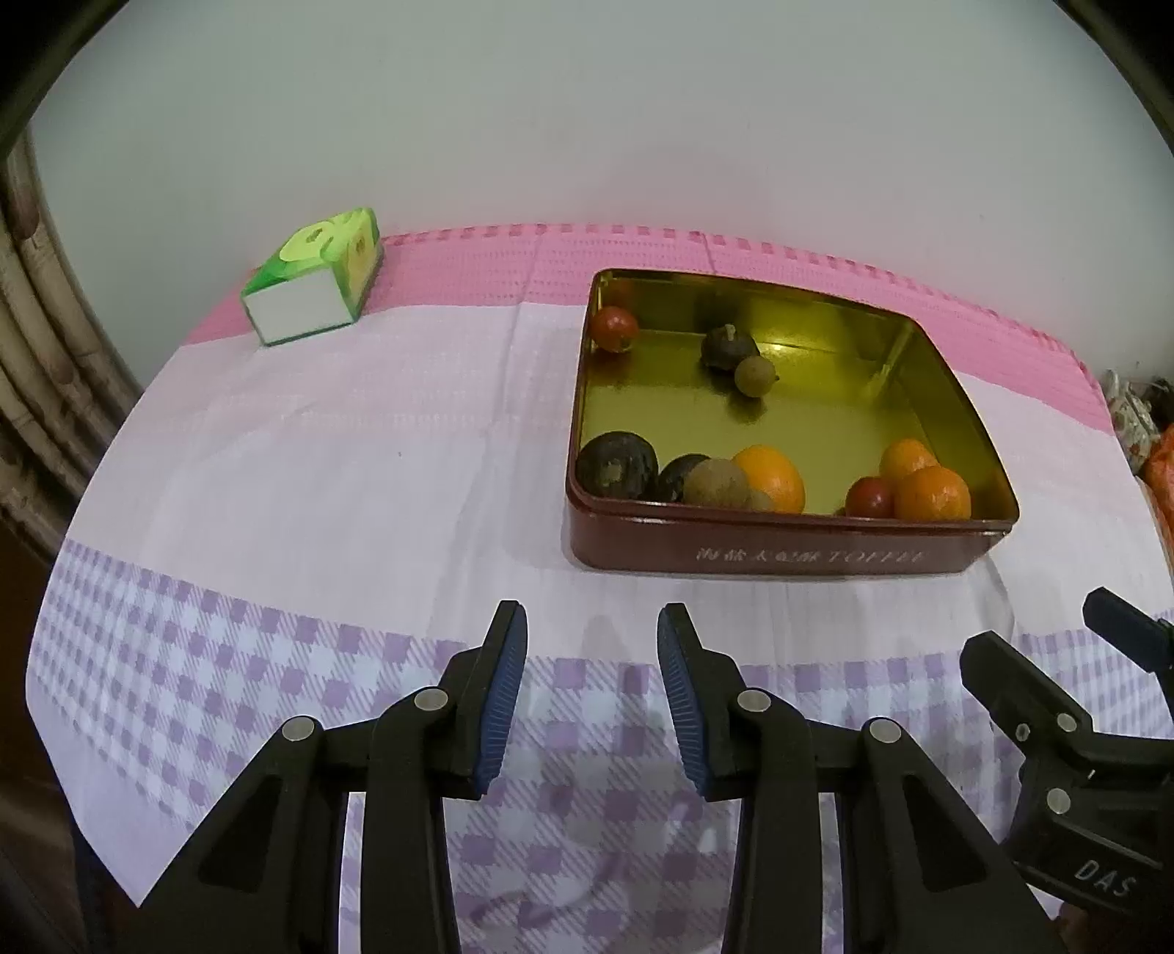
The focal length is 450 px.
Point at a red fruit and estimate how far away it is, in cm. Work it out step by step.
Location: (613, 329)
Edge pixels: (591, 318), (634, 339)
Apparent size = √((634 − 591)² + (339 − 318)²) = 48 px
True size ≈ 2.9 cm
Depth = focal length × true size / apparent size = 450 × 2.9 / 48 = 27.2 cm
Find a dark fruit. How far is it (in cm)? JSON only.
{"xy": [617, 461], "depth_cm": 19.6}
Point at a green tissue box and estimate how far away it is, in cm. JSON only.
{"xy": [315, 282], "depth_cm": 27.4}
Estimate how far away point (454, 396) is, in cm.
25.9
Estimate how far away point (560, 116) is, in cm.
30.6
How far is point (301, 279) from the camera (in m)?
0.267
